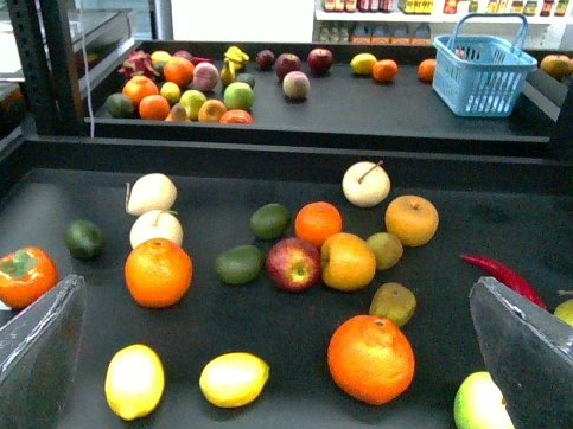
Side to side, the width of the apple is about 8.0 centimetres.
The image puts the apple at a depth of 70.2 centimetres.
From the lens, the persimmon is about 67.2 centimetres away.
